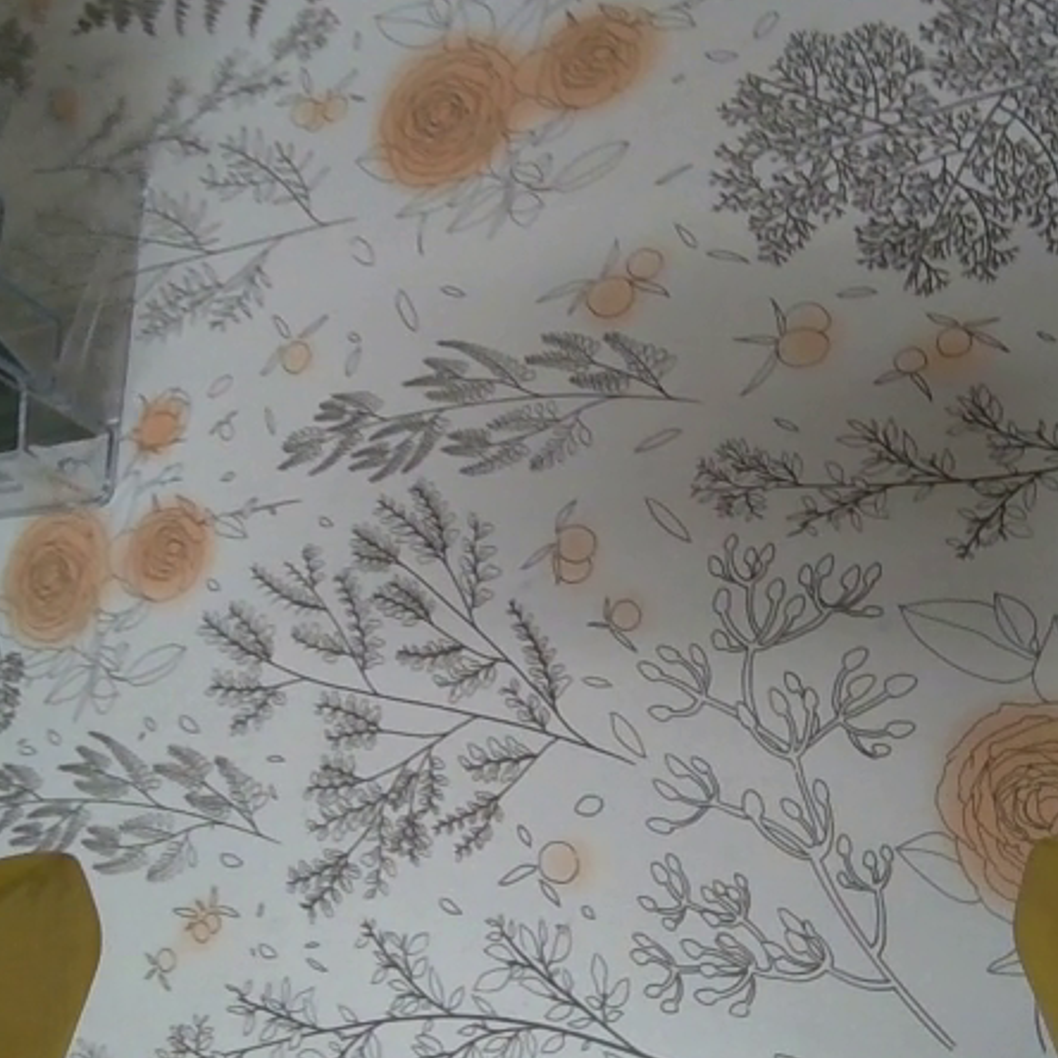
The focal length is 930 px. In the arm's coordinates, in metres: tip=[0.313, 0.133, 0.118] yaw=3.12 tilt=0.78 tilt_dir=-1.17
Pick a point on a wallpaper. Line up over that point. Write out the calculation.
Wallpaper: at (706, 501)
Where the gripper would land: (748, 834)
Gap right in the picture ≈ -0.004 m
Gap up in the picture ≈ 0.069 m
Picture right, in the arm's axes = (cos(yaw), sin(yaw)) = (cos(3.12), sin(3.12)) = (-1.000, 0.022)
Picture up, in the arm's axes = (-sin(yaw), cos(yaw)) = (-0.022, -1.000)
Move = gap right × picture right + gap up × picture up = -0.004 × (-1.000, 0.022) + 0.069 × (-0.022, -1.000) = (0.002, -0.069) m
New position = tip + move = (0.313, 0.133) + (0.002, -0.069) = (0.315, 0.064) m
Length of the move = √(0.002² + (-0.069)²) = 0.069 m
Lined up before the move (within 0.02 m)? 0.069 ≥ 0.02, so no
